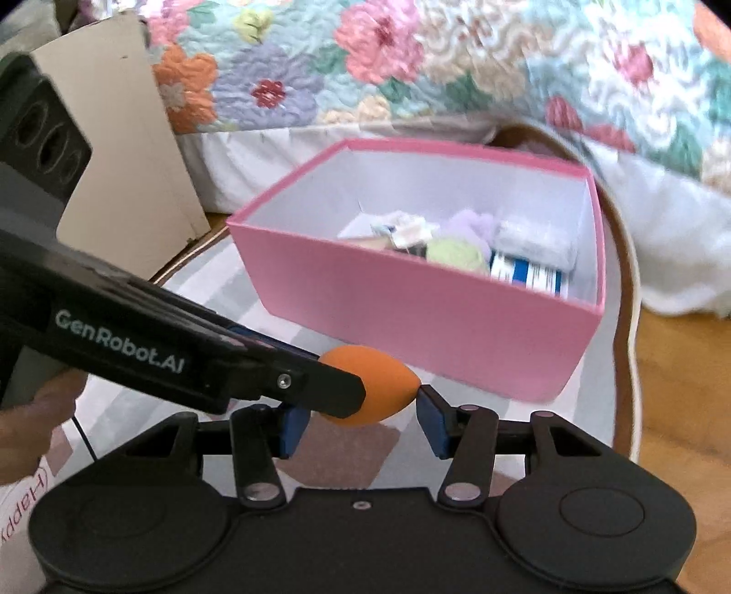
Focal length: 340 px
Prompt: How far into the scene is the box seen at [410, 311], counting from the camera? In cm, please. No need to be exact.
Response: about 22 cm

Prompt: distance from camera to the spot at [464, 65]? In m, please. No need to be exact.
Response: about 0.27 m

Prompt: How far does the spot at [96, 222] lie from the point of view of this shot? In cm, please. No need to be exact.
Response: about 32 cm

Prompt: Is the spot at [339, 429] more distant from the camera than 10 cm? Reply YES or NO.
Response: YES

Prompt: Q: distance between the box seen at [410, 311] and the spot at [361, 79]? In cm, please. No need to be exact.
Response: about 35 cm

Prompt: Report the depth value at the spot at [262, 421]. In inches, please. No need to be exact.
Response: about 3 in

